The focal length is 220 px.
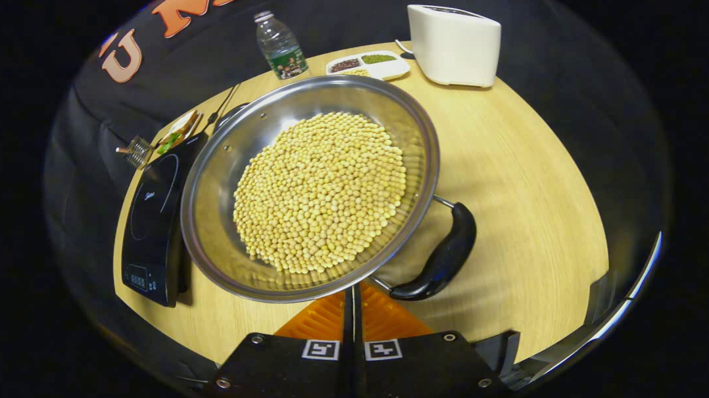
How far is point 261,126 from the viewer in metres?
0.23

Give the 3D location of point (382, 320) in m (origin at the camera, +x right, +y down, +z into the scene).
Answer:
(0.015, 0.071, 0.092)

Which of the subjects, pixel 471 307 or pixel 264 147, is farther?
pixel 264 147

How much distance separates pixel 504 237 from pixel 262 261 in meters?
0.22

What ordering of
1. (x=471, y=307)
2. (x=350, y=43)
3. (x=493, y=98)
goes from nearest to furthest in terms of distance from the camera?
(x=471, y=307)
(x=493, y=98)
(x=350, y=43)

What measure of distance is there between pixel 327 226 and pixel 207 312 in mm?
207

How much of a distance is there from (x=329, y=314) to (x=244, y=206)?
6.49 inches

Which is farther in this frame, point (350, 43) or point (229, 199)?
point (350, 43)

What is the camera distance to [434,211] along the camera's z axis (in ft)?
0.60

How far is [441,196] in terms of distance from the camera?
0.622ft

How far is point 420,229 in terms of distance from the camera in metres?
0.18

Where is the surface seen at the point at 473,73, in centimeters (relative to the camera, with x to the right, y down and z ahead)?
(17.7, -20.8, 22.2)

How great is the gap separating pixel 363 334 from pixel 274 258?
0.12m

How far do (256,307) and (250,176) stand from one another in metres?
0.17

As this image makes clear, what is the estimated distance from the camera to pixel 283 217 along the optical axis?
0.636ft

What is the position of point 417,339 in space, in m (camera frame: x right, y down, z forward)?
(0.025, 0.063, 0.063)

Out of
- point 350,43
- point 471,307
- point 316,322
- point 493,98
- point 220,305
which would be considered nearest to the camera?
point 316,322

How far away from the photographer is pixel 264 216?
0.20 metres

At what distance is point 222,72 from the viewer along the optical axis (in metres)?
0.48

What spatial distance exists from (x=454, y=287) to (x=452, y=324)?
1.49 inches

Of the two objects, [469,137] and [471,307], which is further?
[469,137]

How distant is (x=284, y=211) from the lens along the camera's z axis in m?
0.20

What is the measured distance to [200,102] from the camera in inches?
21.76
